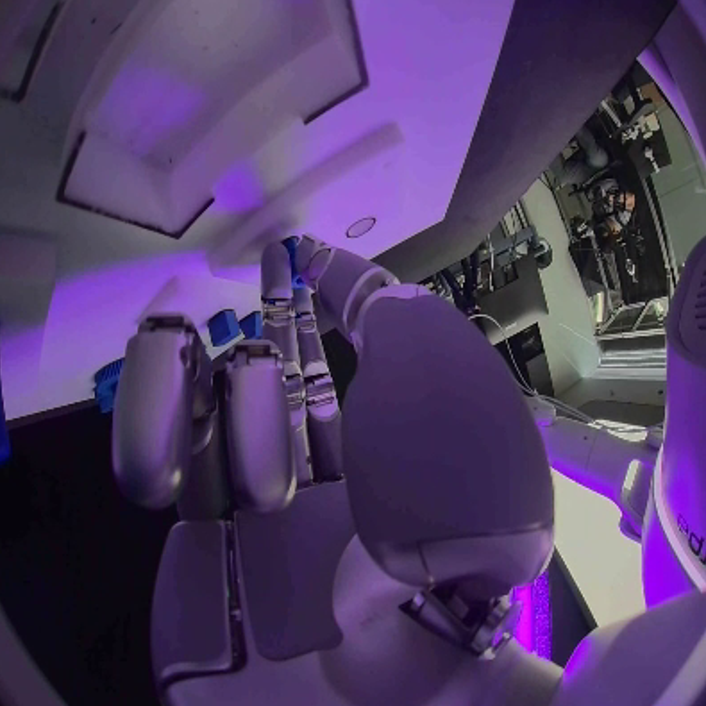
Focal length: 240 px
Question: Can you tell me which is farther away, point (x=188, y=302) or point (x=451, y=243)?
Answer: point (x=451, y=243)

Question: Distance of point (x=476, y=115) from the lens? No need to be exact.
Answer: about 0.09 m

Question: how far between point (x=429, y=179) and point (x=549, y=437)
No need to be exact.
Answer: about 0.44 m

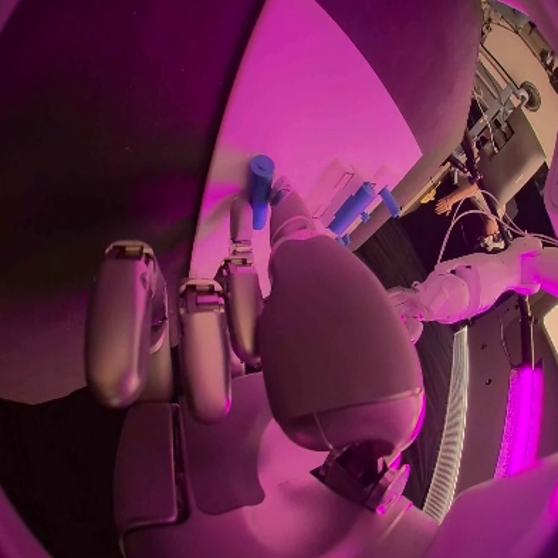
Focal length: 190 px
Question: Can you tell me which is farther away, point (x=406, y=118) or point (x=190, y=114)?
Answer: point (x=406, y=118)

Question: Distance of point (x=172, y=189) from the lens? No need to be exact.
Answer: about 0.09 m

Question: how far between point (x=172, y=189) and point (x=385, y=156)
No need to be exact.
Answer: about 0.24 m

